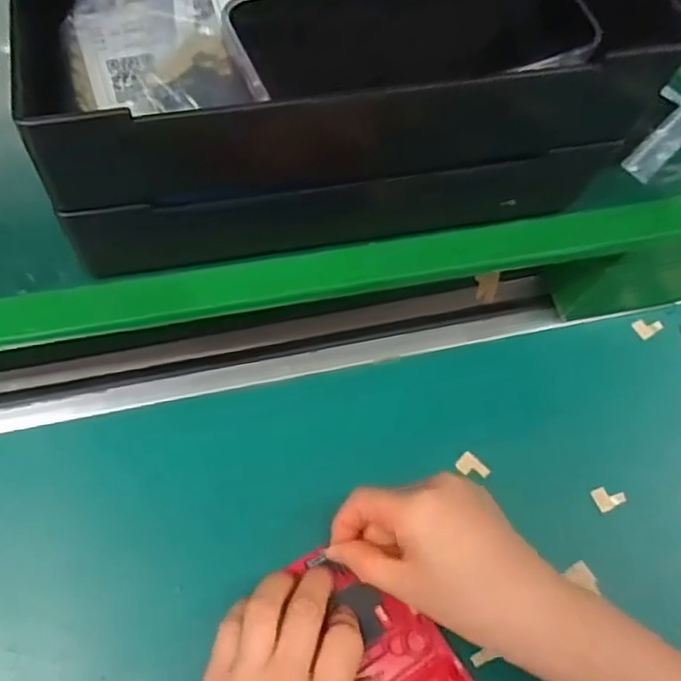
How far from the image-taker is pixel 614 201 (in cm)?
39.1

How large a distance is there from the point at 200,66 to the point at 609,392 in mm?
584

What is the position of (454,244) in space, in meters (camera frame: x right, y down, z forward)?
(0.070, -0.061, 0.424)

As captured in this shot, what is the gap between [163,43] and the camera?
0.911 feet

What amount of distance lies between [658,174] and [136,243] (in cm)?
28.5

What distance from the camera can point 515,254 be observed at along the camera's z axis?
426 mm

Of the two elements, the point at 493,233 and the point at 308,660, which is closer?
the point at 308,660

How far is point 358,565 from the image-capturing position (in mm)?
352

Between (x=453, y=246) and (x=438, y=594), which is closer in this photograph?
(x=438, y=594)

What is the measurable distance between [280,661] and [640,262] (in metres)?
0.340

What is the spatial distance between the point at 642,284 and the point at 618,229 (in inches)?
3.50

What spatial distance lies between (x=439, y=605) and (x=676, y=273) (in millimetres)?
278

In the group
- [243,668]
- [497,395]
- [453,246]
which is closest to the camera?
[243,668]

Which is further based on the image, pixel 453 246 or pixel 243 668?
pixel 453 246

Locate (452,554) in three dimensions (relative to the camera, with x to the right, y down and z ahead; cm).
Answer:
(5.1, 10.1, 31.8)

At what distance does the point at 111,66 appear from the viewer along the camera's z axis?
270mm

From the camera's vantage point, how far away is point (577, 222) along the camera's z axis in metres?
0.402

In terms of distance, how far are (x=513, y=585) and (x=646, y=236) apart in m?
0.211

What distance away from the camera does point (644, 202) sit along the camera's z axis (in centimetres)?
38.2

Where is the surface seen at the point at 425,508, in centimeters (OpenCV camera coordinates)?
(3.9, 8.1, 32.4)

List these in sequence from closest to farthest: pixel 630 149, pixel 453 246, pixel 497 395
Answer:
pixel 630 149 < pixel 453 246 < pixel 497 395

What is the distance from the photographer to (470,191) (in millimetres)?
341

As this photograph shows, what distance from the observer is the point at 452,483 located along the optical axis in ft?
1.083
